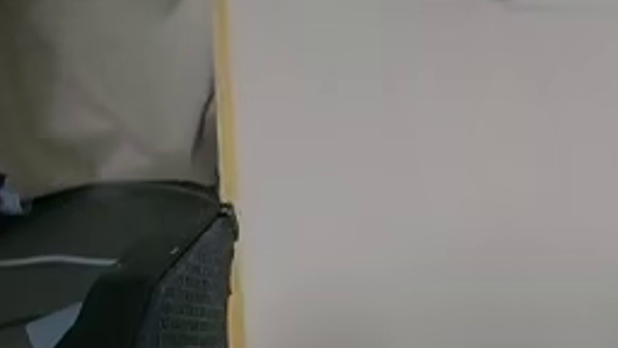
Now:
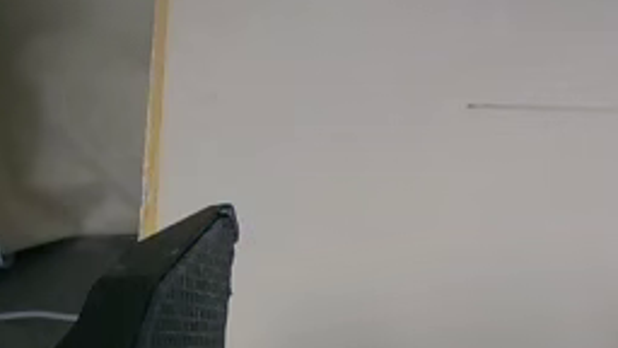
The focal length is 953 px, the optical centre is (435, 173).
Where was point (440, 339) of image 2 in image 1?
[485, 200]
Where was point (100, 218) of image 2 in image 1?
[115, 166]
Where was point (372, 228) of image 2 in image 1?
[419, 109]
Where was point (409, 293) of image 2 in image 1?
[455, 163]
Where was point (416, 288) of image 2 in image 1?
[461, 159]
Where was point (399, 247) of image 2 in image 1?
[444, 125]
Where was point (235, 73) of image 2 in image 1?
out of view
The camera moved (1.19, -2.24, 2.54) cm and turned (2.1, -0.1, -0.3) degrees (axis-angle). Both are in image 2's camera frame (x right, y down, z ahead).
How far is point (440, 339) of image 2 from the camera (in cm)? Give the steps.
Same point in image 1: (485, 200)
Lens distortion: small
With the camera's turn undone = (485, 200) rotated by (-2.1, 0.1, 0.3) degrees = (487, 235)
Shift in y = 235 - 339 = -104 px
Pixels from centre = 235 - 173 = 62 px
Depth = (focal length · move down - pixels from centre · move ahead) / shift = (953 · (-2.24) - 62 · 2.54) / (-104) = (-2134.72 - 157.48) / (-104) = -2292.2 / (-104) = 22.0 cm
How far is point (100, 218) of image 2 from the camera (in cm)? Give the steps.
Same point in image 1: (115, 166)
Lens distortion: small
With the camera's turn undone = (115, 166) rotated by (-2.1, 0.1, 0.3) degrees = (117, 199)
Shift in y = 199 - 218 = -19 px
Pixels from centre = 199 - 173 = 26 px
Depth = (focal length · move down - pixels from centre · move ahead) / shift = (953 · (-2.24) - 26 · 2.54) / (-19) = (-2134.72 - 66.04) / (-19) = -2200.76 / (-19) = 115.8 cm
